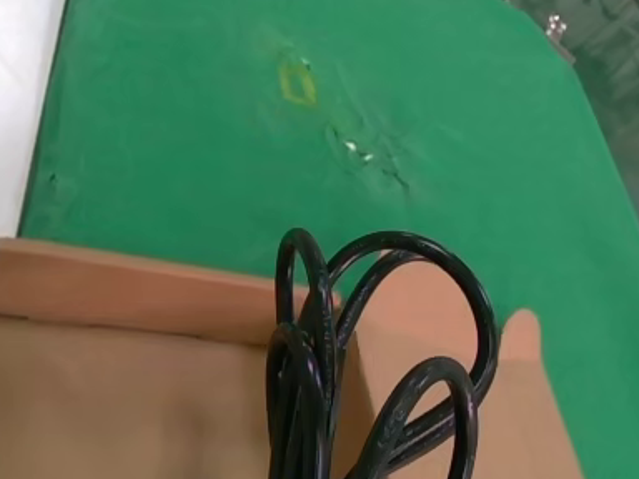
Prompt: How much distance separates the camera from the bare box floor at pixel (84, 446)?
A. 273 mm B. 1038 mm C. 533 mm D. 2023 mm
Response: A

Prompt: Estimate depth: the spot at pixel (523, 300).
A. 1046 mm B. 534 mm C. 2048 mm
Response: B

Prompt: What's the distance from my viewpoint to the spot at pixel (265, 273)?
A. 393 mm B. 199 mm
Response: A

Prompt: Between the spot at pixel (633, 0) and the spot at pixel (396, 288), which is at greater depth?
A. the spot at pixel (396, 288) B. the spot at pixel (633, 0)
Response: B

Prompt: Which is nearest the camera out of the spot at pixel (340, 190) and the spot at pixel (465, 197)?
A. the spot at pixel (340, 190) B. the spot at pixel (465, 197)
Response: A

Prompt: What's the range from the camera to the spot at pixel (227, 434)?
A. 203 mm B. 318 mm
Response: B

